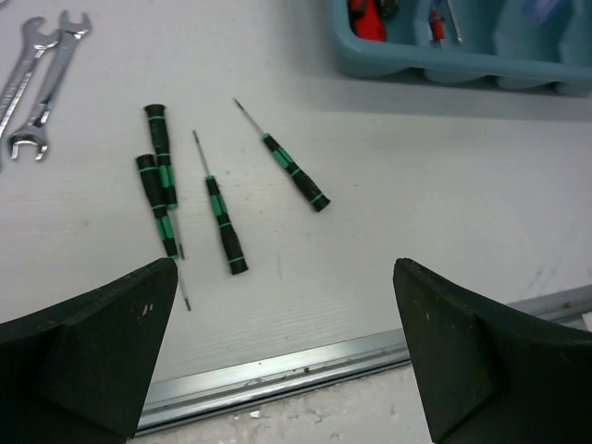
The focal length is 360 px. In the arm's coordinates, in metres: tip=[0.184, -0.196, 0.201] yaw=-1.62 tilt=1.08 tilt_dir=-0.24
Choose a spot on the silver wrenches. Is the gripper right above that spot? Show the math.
Silver wrenches: pixel (53, 77)
Spot straight below the gripper: (222, 278)
Error right in the picture ≈ -0.155 m
Error up in the picture ≈ 0.177 m
Picture right, in the arm's axes = (cos(yaw), sin(yaw)) = (cos(-1.62), sin(-1.62)) = (-0.049, -0.999)
Picture up, in the arm's axes = (-sin(yaw), cos(yaw)) = (0.999, -0.049)
Move = error right × picture right + error up × picture up = -0.155 × (-0.049, -0.999) + 0.177 × (0.999, -0.049) = (0.184, 0.146) m
Target = tip + move = (0.184, -0.196) + (0.184, 0.146) = (0.368, -0.050) m
Distance to move = √(0.184² + 0.146²) = 0.235 m
Lined up (within 0.02 m)? 0.235 ≥ 0.02, so no
